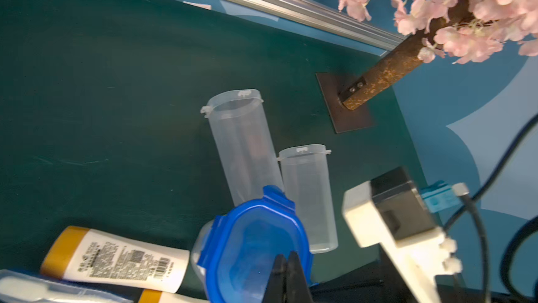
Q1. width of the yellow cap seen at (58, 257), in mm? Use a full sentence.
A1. The true width of the yellow cap seen at (58, 257) is 20 millimeters.

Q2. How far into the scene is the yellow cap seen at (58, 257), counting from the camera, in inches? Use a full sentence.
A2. The distance between the lens and the yellow cap seen at (58, 257) is 7.3 inches.

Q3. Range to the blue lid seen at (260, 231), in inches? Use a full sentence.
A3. The blue lid seen at (260, 231) sits 6.5 inches from the camera.

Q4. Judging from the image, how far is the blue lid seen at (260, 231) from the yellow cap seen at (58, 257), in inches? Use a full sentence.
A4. distance from the blue lid seen at (260, 231) to the yellow cap seen at (58, 257) is roughly 7.4 inches

